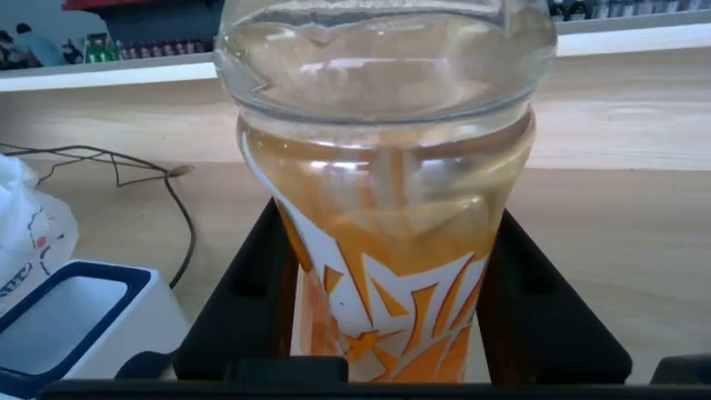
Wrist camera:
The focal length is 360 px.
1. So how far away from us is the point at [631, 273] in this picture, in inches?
11.9
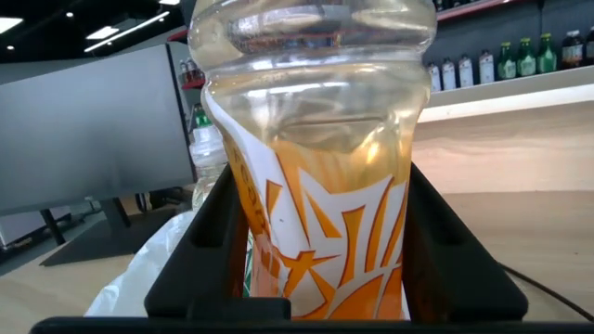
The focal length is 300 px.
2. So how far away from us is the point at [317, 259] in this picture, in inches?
3.3
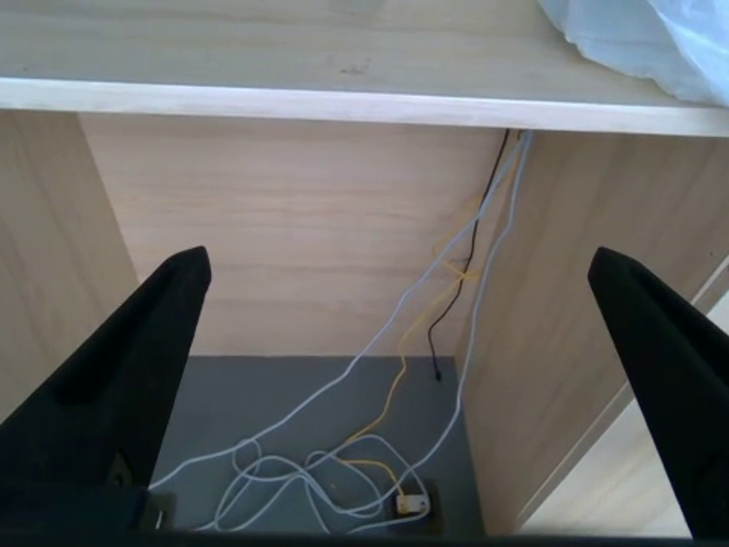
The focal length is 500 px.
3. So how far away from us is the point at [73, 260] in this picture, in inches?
31.3
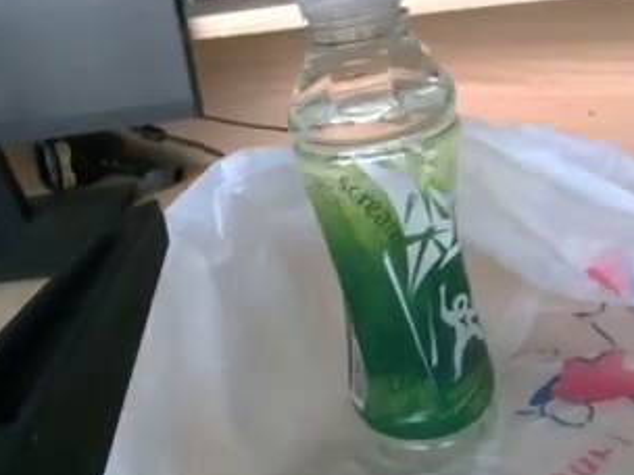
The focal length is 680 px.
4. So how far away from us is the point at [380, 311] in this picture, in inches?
10.9
